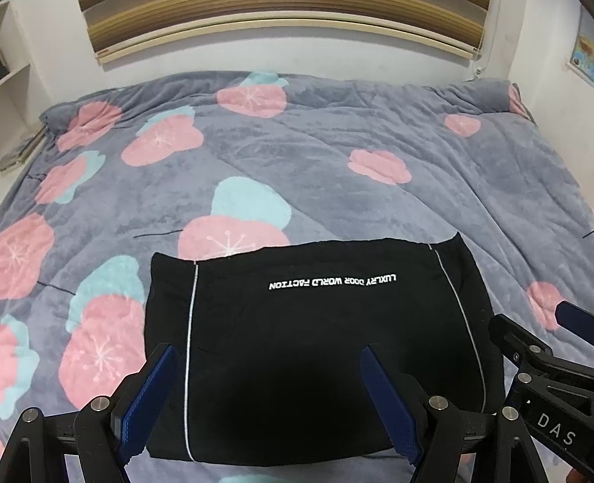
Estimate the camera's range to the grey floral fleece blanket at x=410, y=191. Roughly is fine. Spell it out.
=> Five hundred ninety-one millimetres.
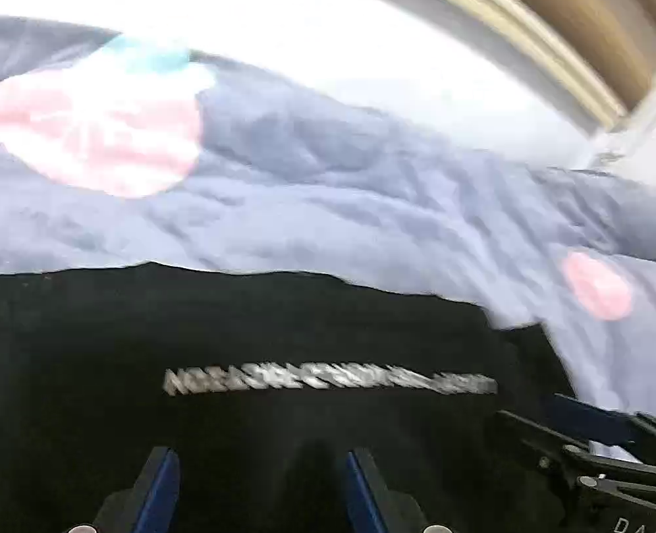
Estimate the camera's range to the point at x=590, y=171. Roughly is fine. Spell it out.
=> Six hundred forty-five millimetres.
